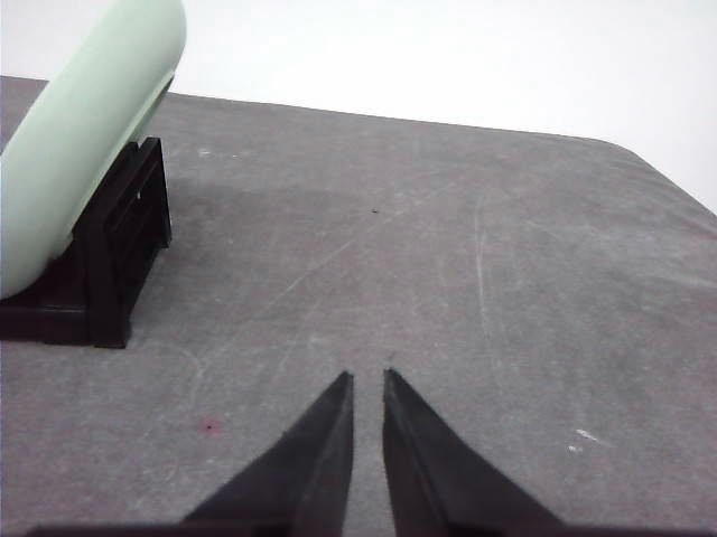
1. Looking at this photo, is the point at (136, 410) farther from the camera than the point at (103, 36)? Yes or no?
Yes
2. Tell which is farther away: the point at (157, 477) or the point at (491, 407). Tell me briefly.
I think the point at (491, 407).
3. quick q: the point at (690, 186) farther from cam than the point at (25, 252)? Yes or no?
Yes
